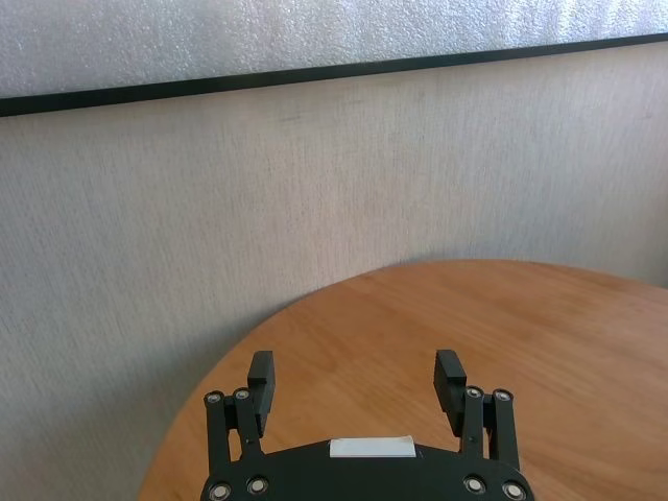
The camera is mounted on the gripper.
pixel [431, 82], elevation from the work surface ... 21.9 centimetres
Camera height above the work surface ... 27.6 centimetres
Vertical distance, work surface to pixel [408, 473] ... 17.9 centimetres
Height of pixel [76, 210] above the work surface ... 15.8 centimetres
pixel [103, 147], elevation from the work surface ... 20.5 centimetres
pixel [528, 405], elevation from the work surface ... 0.0 centimetres
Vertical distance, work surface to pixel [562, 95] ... 17.8 centimetres
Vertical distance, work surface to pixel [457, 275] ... 0.0 centimetres
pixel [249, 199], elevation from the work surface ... 13.2 centimetres
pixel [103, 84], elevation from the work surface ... 25.2 centimetres
